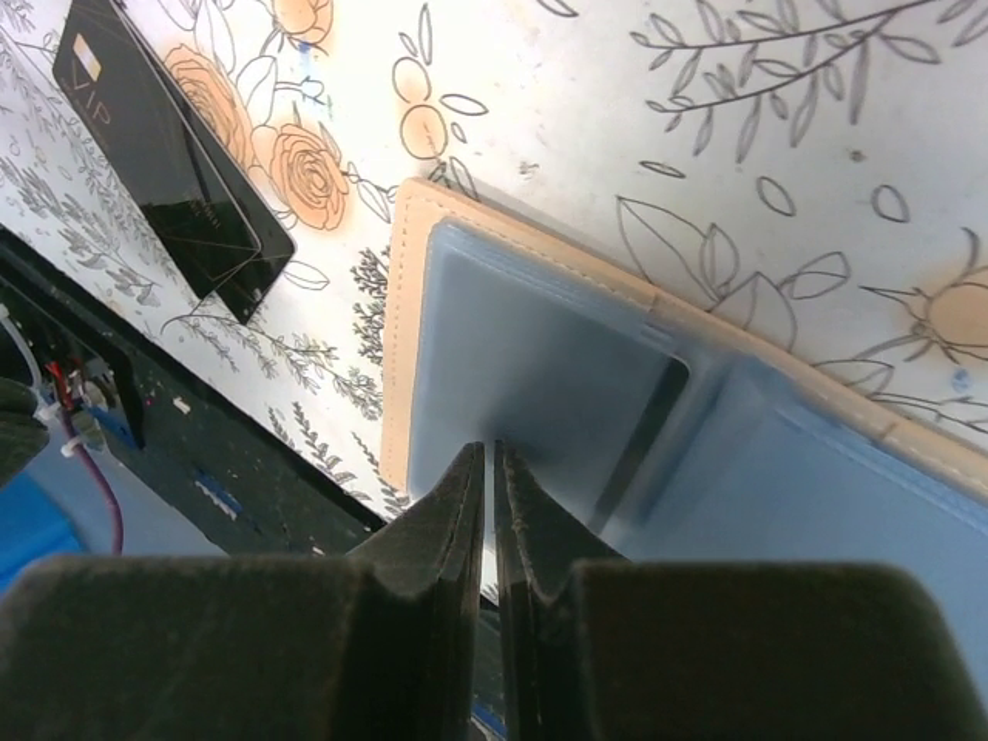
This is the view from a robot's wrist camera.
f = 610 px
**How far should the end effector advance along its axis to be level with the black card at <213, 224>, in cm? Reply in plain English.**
Around 7.5 cm forward.

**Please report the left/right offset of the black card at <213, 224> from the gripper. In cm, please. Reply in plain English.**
8.6 cm to the left to line up with the black card at <213, 224>.

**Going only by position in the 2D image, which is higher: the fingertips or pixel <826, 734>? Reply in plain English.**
The fingertips are higher in the 2D image.

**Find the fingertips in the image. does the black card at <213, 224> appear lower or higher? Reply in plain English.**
In the image, the black card at <213, 224> appears higher than the fingertips.

